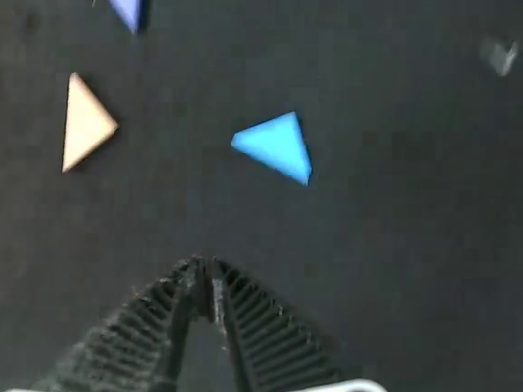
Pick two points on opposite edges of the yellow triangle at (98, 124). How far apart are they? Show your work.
Actual span ≈ 2.7 cm
Opposite edges: (66, 122), (117, 126)
Apparent span = √((117 - 66)² + (126 - 122)²) = 51 px
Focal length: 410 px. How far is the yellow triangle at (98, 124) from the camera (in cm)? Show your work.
Depth = focal length · actual span / apparent span = 410 · 2.7 / 51 = 21.7 cm
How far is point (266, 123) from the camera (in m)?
0.235
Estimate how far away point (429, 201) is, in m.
0.259
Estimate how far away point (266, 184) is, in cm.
24.3
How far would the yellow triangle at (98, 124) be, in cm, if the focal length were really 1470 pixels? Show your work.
Depth = focal length · actual span / apparent span = 1470 · 2.7 / 51 = 77.8 cm
